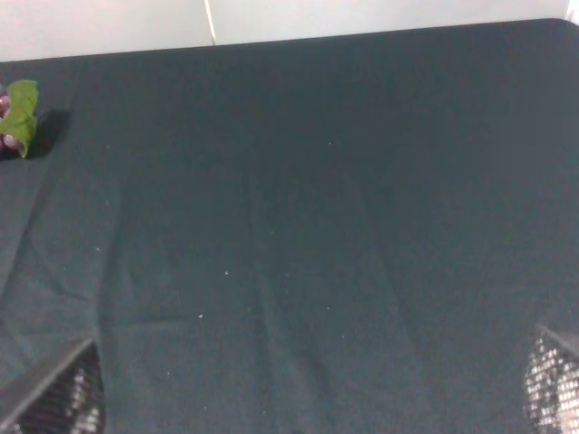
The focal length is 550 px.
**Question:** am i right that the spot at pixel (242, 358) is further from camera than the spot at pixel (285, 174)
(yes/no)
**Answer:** no

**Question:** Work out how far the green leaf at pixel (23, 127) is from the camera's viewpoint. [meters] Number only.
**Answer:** 0.541

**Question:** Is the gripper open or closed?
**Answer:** Wide open

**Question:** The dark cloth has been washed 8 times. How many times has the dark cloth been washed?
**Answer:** 8 times

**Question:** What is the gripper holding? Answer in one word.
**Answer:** Nothing

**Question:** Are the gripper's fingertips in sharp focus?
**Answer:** No, they're blurry

